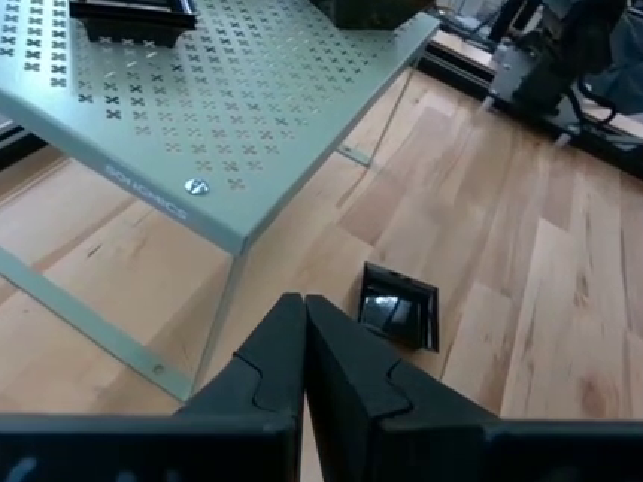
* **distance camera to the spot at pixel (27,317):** 27.6 centimetres
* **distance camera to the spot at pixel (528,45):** 73.7 centimetres
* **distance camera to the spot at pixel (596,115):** 69.1 centimetres
